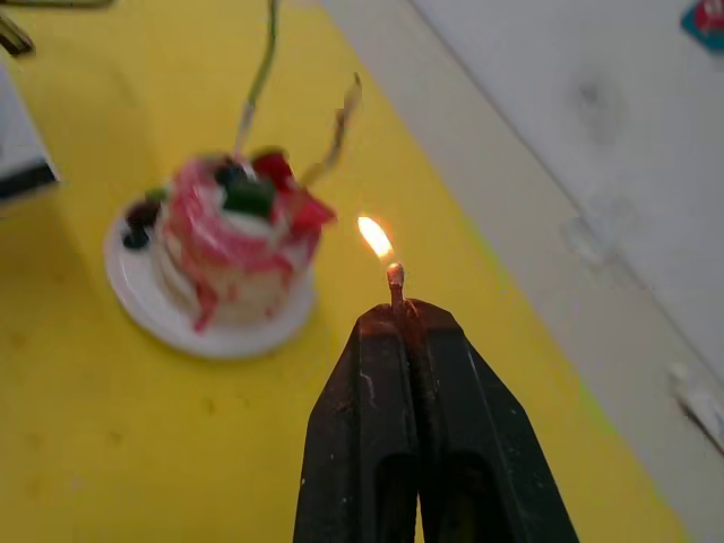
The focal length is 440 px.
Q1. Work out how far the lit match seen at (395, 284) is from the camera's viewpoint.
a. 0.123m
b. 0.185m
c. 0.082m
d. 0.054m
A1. a

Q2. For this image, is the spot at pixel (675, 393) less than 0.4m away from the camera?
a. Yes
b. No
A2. b

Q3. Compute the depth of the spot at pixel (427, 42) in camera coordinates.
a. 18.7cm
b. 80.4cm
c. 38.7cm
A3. b

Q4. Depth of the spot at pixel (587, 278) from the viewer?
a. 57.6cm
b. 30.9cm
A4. a

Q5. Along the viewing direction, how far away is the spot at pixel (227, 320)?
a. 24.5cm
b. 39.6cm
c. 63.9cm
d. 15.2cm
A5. a

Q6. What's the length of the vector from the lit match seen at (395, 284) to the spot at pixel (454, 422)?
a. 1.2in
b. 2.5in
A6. b

